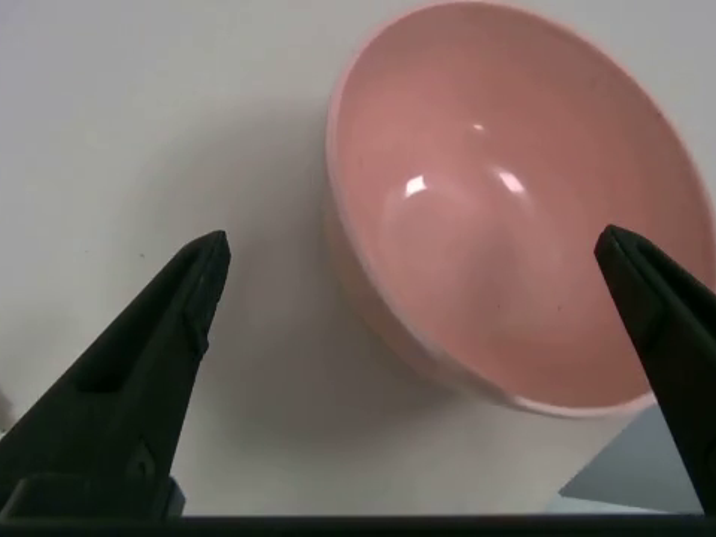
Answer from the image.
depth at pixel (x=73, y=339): 183 mm
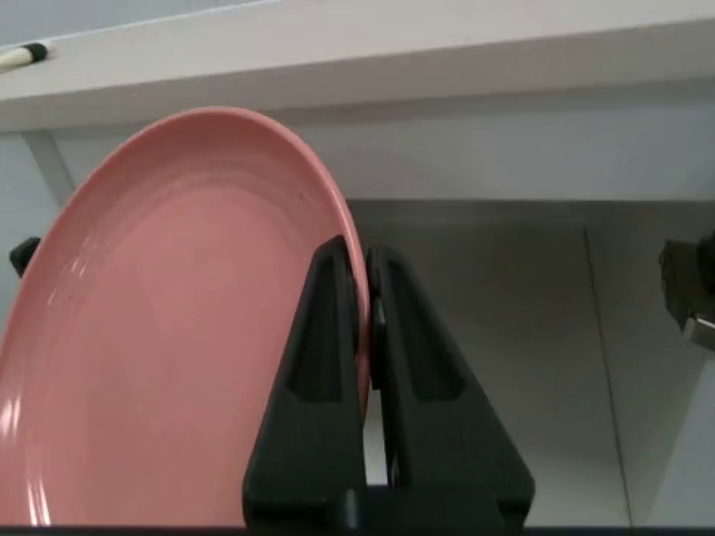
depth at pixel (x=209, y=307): 154 mm
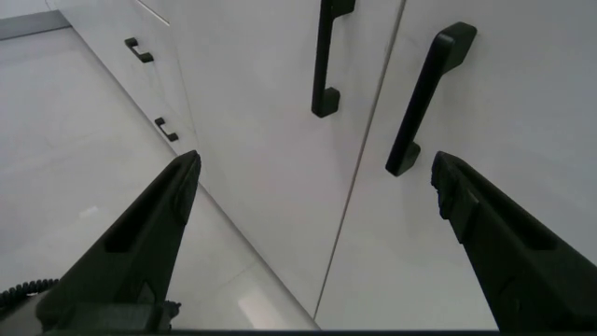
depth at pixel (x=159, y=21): 486 mm
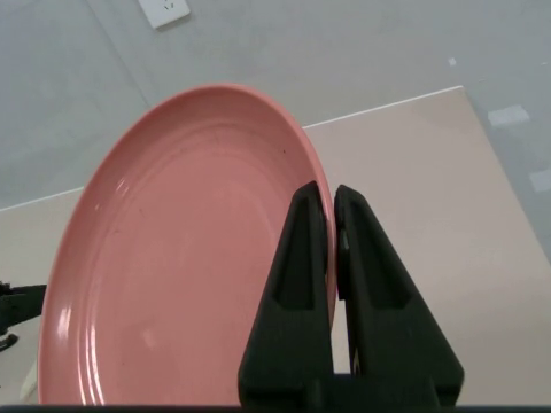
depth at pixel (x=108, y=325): 175 mm
